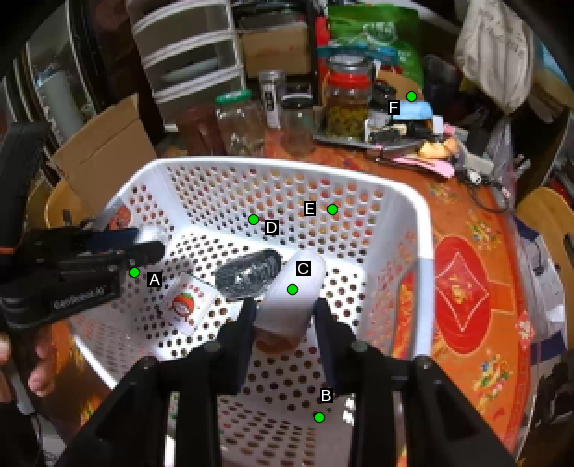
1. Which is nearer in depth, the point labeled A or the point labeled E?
the point labeled E
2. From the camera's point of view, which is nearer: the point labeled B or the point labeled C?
the point labeled C
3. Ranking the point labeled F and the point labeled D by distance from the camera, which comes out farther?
the point labeled F
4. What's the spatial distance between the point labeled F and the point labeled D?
77.2 cm
